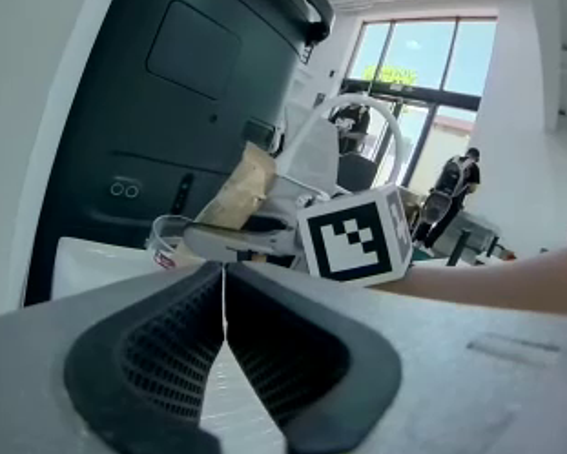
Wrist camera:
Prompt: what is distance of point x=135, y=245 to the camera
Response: about 47.1 centimetres

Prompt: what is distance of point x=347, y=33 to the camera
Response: about 544.7 centimetres

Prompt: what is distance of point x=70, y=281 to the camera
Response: about 25.3 centimetres

